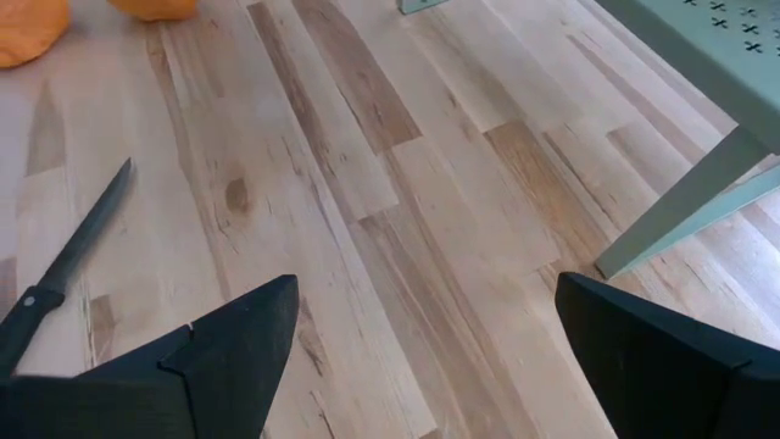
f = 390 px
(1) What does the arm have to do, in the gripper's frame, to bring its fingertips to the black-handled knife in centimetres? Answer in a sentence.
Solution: Getting the fingertips onto the black-handled knife requires moving 24.3 centimeters left, 8.1 centimeters down and 12.3 centimeters forward.
